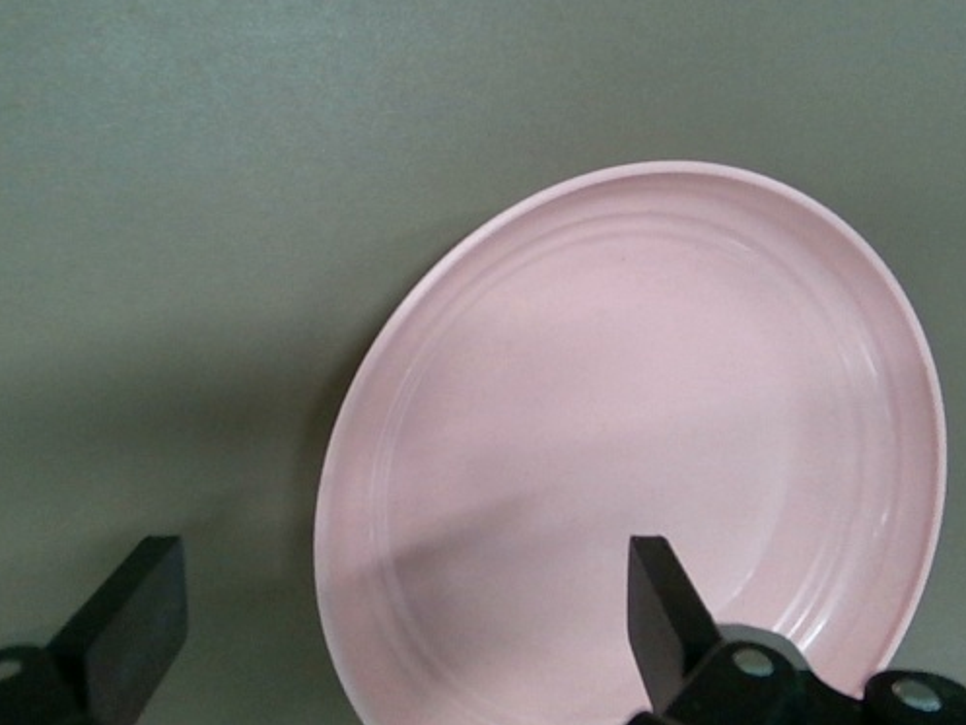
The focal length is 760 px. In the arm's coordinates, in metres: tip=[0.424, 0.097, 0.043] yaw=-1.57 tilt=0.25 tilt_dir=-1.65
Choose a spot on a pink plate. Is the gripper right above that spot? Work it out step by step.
Pink plate: pixel (644, 416)
Where the gripper would land: (379, 484)
Offset right in the picture ≈ 0.085 m
Offset up in the picture ≈ 0.008 m
Picture right, in the arm's axes = (cos(yaw), sin(yaw)) = (cos(-1.57), sin(-1.57)) = (0.001, -1.000)
Picture up, in the arm's axes = (-sin(yaw), cos(yaw)) = (1.000, 0.001)
Move = offset right × picture right + offset up × picture up = 0.085 × (0.001, -1.000) + 0.008 × (1.000, 0.001) = (0.008, -0.085) m
Goal = tip + move = (0.424, 0.097) + (0.008, -0.085) = (0.432, 0.012) m
Length of the move = √(0.008² + (-0.085)²) = 0.085 m
Lined up (within 0.02 m)? 0.085 ≥ 0.02, so no
